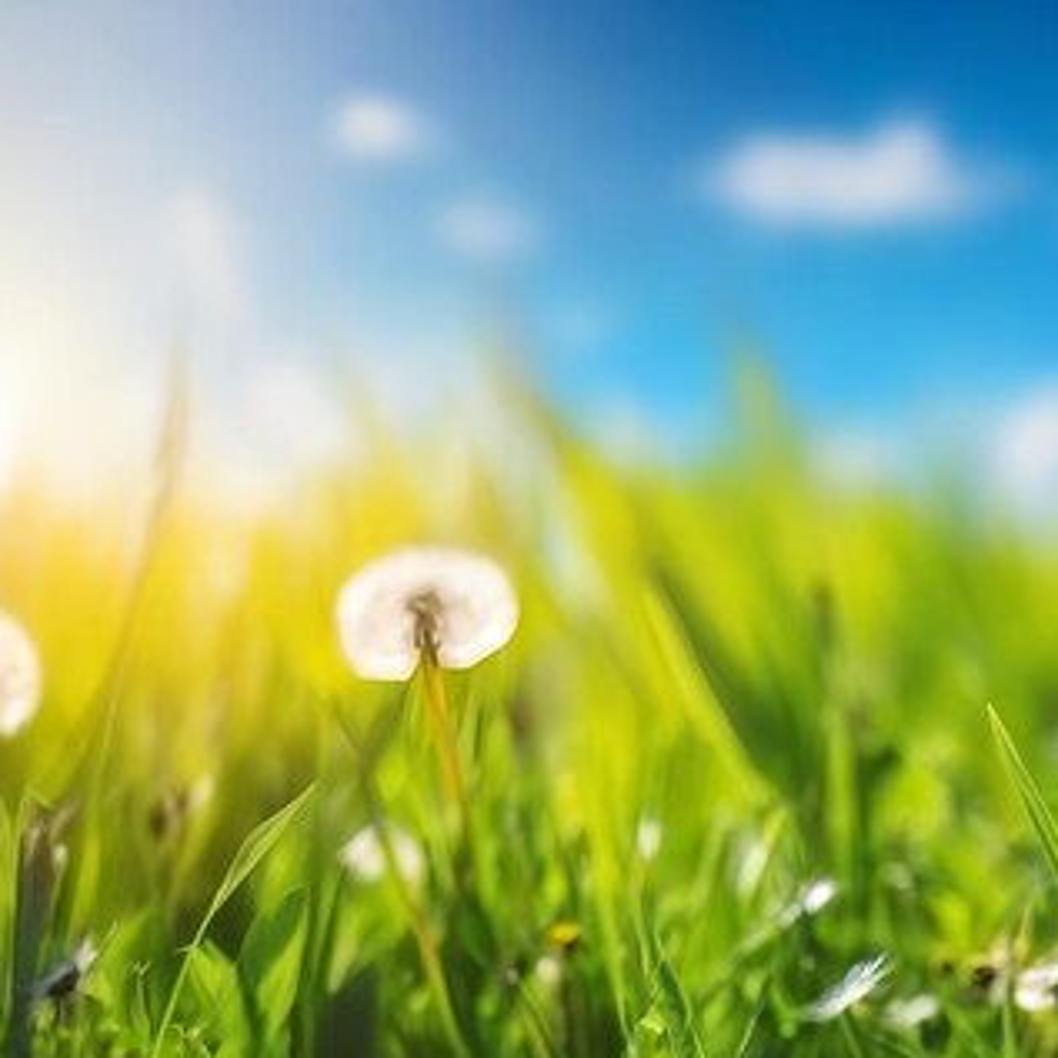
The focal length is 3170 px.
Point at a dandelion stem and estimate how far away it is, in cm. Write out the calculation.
Pixel: (442, 729)
Edges: (425, 649), (462, 816)
Span in pixels = √((462 − 425)² + (816 − 649)²) = 171 px
Real span ≈ 4.5 cm
Depth = focal length × real span ÷ span in pixels = 3170 × 4.5 ÷ 171 = 83.4 cm
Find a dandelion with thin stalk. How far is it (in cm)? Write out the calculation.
Pixel: (428, 642)
Edges: (422, 549), (462, 1049)
Span in pixels = √((462 − 422)² + (1049 − 549)²) = 502 px
Real span ≈ 13.1 cm
Depth = focal length × real span ÷ span in pixels = 3170 × 13.1 ÷ 502 = 82.7 cm
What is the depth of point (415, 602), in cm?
83.1
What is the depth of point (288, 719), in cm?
106.8
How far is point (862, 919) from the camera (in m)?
0.974
